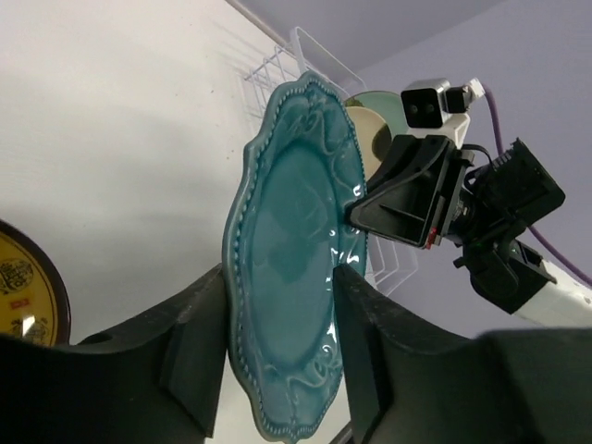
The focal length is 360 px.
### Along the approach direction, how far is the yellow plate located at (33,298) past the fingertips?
3.3 cm

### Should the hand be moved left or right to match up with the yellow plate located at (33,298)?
left

